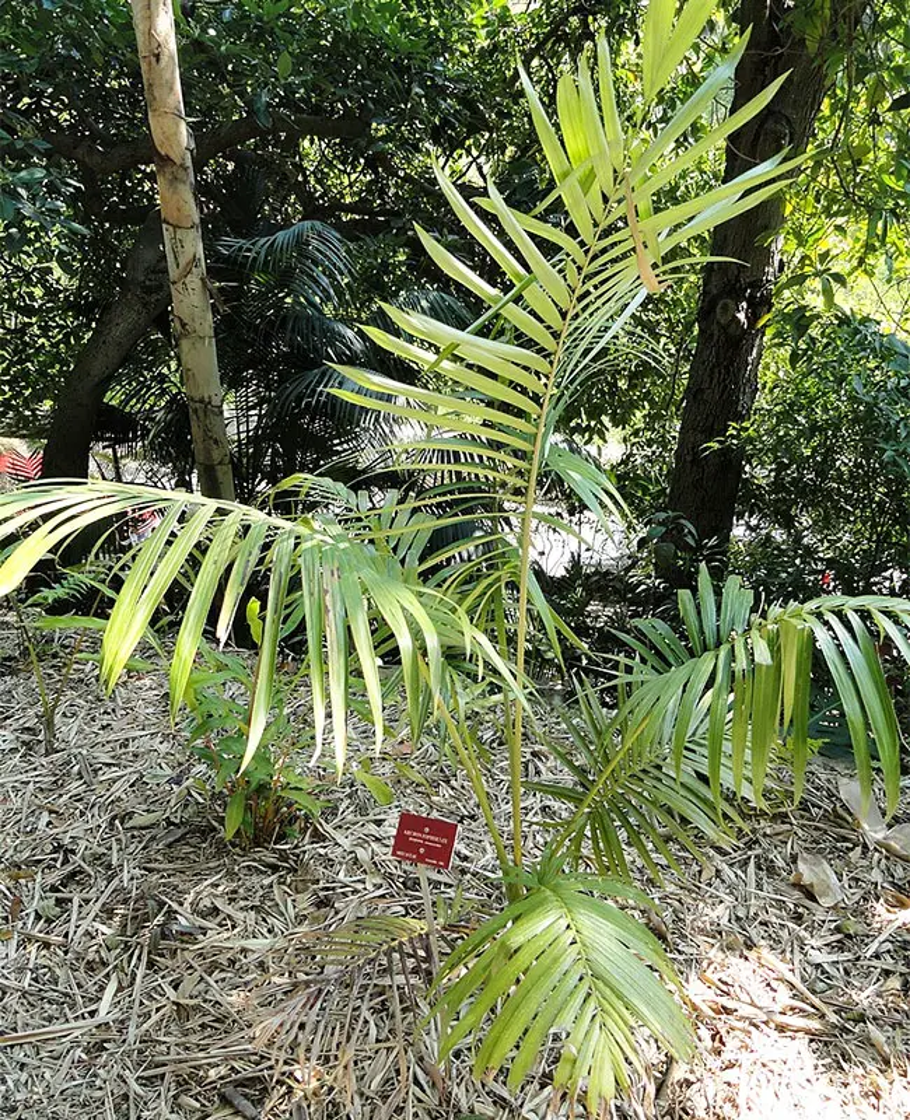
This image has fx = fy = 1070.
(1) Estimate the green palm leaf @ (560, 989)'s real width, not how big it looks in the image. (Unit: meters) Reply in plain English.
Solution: My estimate is 0.37 meters.
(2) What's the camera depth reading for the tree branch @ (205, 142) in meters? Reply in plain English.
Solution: About 4.40 meters from the camera.
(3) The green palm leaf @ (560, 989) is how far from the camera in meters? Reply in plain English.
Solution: It's 1.71 meters away.
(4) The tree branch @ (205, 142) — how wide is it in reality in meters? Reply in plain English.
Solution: It's about 0.11 meters across.
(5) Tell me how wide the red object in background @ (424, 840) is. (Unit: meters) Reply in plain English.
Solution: Just about 0.12 meters.
